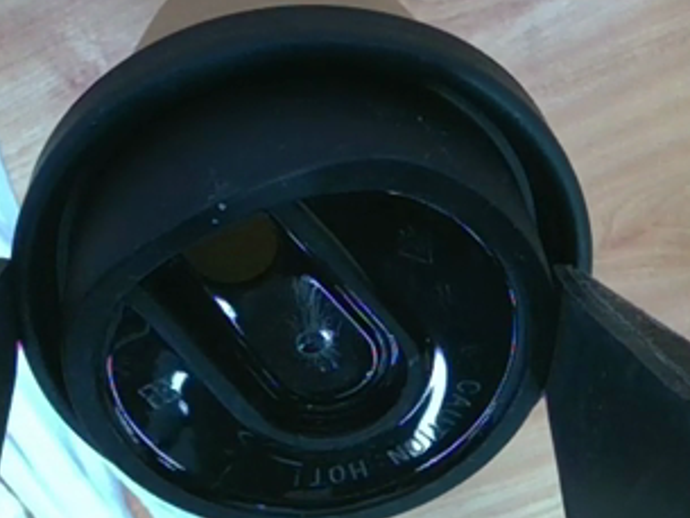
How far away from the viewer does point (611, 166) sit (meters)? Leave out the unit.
0.32
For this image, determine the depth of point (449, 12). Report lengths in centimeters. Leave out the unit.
29
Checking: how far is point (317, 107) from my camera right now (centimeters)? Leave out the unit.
12
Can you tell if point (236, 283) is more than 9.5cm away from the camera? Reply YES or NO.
YES
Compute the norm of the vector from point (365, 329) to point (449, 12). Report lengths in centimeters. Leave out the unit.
18
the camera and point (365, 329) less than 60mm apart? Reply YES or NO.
NO
